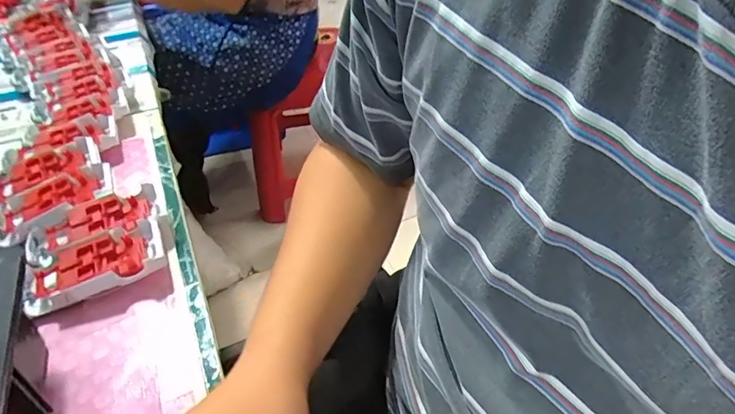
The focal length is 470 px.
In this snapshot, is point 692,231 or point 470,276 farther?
point 470,276

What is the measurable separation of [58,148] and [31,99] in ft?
0.584

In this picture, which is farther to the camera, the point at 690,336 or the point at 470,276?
the point at 470,276

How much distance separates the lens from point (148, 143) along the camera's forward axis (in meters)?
0.576

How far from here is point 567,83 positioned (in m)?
0.207

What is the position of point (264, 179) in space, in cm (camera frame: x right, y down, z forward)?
(-38.5, -10.2, 172.5)

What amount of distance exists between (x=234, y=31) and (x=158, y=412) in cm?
90.7

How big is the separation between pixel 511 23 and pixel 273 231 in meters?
1.308

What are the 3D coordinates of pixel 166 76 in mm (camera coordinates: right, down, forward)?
(-482, -313, 1103)

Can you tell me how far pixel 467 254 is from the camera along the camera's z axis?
28.2 cm

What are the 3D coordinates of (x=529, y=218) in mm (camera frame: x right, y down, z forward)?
(82, 6, 237)

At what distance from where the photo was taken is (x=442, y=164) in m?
0.276

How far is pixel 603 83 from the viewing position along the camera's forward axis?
0.633ft

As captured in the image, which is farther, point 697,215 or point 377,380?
point 377,380

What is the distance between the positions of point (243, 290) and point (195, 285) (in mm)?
914

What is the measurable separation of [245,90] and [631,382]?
1.095 m

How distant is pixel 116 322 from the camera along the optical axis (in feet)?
1.299

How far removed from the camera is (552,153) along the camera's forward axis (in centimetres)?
21.8

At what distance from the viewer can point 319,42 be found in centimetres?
129.0

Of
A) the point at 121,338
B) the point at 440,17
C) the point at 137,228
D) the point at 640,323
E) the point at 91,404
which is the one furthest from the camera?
the point at 137,228

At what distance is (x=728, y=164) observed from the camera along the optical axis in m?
0.166

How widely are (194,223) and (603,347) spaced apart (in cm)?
112.7

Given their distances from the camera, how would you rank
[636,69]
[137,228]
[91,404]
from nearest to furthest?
[636,69] < [91,404] < [137,228]
